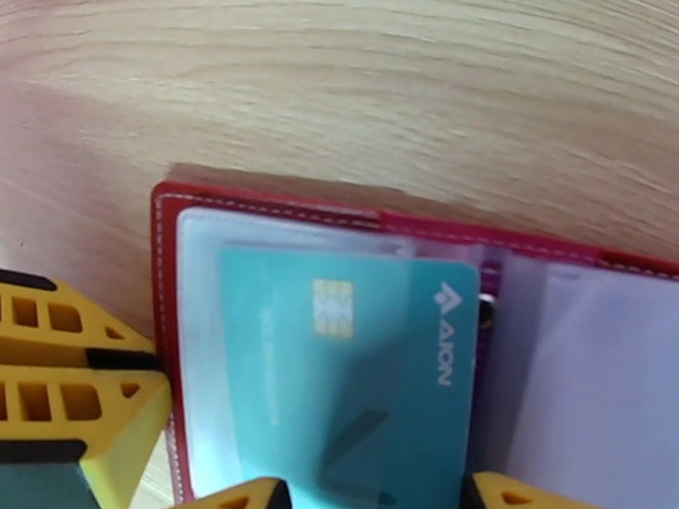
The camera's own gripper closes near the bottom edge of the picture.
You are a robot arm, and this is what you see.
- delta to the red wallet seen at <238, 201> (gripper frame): left: 1.2 inches, then up: 1.9 inches, then forward: 1.6 inches
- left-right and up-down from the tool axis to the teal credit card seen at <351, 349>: left: 0.2 inches, then up: 1.0 inches
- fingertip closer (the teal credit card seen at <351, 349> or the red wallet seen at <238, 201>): teal credit card
